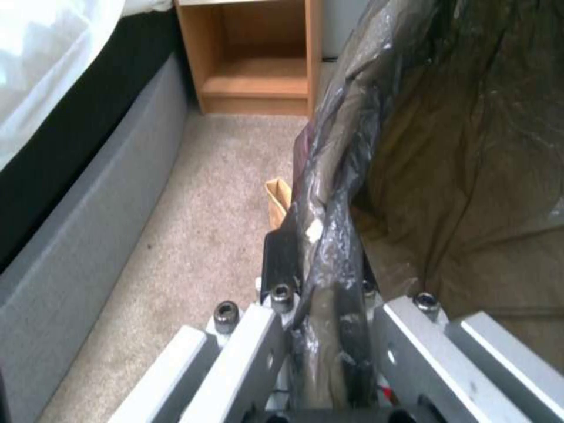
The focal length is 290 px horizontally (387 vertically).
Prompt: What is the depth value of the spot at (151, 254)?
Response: It's 68.3 cm away.

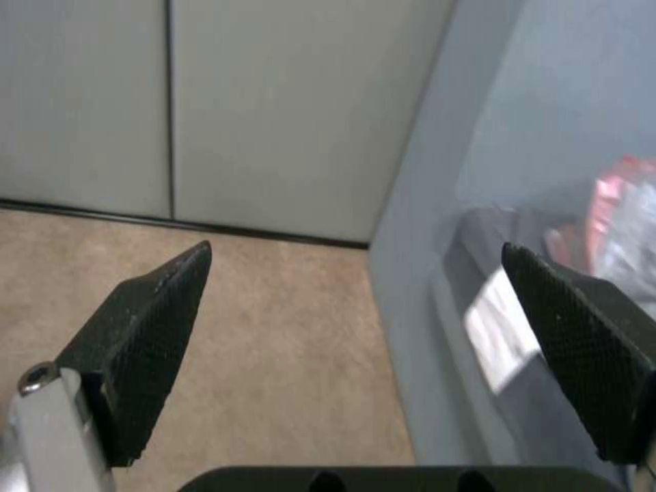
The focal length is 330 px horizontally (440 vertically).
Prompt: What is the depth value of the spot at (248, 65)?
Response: It's 52.6 cm away.

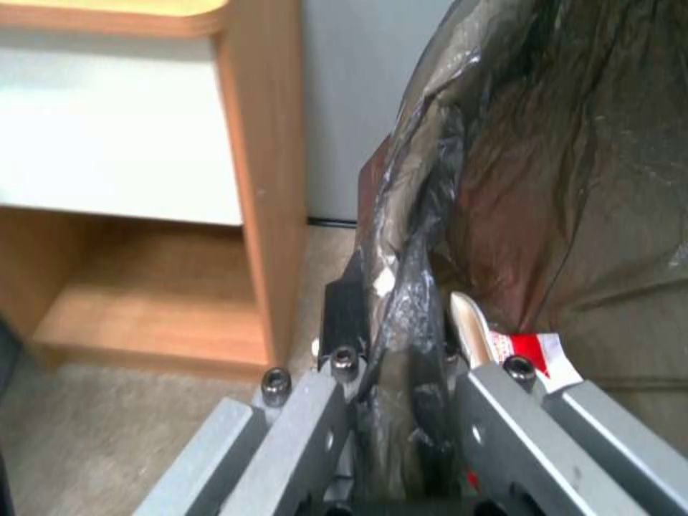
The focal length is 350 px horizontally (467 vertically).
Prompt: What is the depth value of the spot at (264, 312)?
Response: It's 47.1 cm away.

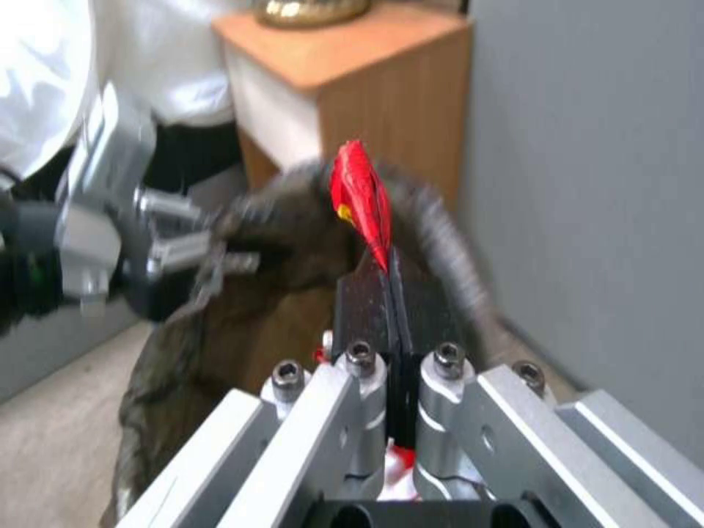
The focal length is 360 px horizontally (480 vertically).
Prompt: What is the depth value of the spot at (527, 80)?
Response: It's 55.8 cm away.

